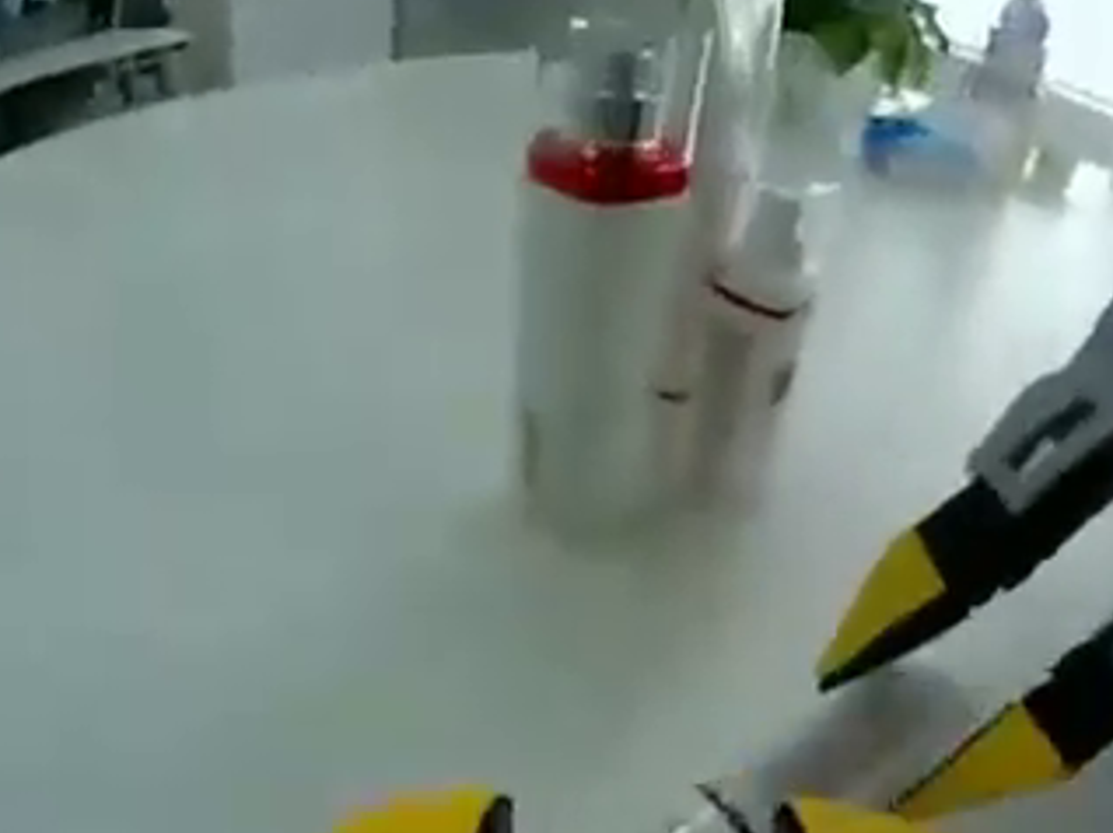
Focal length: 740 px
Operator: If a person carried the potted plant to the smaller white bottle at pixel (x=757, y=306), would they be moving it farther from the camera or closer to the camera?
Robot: closer
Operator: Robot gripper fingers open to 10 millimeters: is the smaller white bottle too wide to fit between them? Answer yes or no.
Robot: yes
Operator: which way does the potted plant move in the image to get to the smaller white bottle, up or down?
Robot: down
